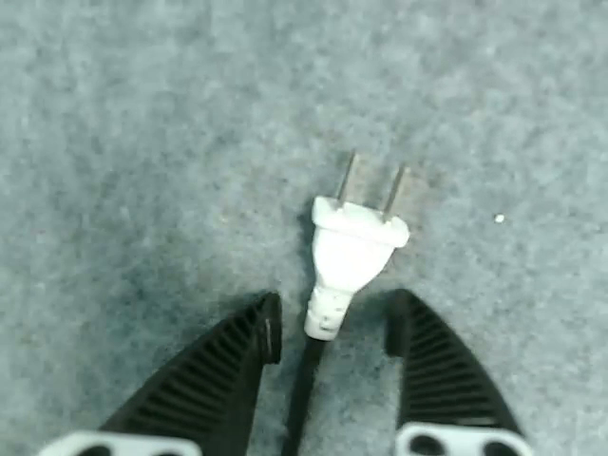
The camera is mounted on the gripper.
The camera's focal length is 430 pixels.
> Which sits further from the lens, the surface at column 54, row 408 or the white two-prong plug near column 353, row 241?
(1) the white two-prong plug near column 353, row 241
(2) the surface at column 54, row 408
2
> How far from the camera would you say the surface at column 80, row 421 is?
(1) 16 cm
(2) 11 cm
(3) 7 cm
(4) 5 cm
1
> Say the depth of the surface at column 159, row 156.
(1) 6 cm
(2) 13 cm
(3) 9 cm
2
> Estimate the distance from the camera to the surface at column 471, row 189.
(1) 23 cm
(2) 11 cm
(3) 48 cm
2
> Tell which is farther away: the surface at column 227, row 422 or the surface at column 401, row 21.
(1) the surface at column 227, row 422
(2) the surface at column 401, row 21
2
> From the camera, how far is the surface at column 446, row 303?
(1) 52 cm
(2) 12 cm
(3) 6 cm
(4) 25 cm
2
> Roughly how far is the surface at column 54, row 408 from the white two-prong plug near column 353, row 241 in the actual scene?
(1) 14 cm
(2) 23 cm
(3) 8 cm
1
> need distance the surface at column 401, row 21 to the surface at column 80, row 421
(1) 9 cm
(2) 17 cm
2
